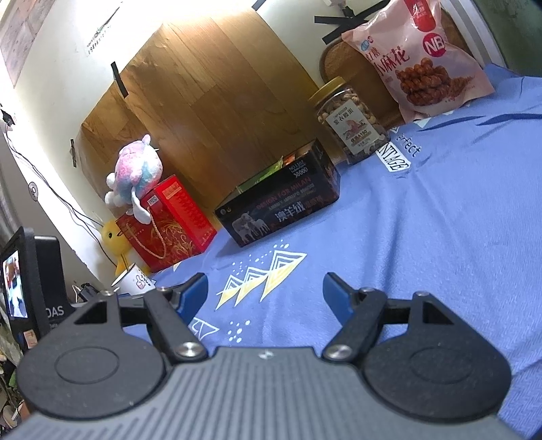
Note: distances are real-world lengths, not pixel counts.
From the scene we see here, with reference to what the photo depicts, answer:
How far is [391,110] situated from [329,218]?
0.322m

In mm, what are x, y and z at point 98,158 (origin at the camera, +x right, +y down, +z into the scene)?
(-531, -187, 667)

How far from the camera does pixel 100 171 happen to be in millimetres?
688

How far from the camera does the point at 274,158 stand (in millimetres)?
585

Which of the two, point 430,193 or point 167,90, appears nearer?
point 430,193

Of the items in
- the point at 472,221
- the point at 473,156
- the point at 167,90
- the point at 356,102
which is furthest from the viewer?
the point at 167,90

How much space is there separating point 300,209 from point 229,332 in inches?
8.35

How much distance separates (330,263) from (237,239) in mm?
234

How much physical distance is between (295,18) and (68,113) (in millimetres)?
766

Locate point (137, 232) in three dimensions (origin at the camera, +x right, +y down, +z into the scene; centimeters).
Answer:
(-33.4, 4.0, 60.8)

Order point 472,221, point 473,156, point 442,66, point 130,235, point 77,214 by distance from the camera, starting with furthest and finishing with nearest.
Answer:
point 77,214 → point 130,235 → point 442,66 → point 473,156 → point 472,221

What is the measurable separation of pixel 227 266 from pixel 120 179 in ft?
1.131

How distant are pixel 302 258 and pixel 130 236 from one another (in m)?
0.527

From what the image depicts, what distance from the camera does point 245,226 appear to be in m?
0.428

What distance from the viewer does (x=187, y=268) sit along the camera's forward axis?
0.517 meters

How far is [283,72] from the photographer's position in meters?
0.474

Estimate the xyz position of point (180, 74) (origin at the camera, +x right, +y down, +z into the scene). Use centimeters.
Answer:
(-19.9, -34.2, 50.9)

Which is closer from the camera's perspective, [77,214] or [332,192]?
[332,192]

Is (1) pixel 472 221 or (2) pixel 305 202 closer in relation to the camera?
(1) pixel 472 221

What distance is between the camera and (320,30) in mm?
424

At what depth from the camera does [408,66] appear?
0.321m

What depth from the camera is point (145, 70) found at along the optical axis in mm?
518

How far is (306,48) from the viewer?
449 mm
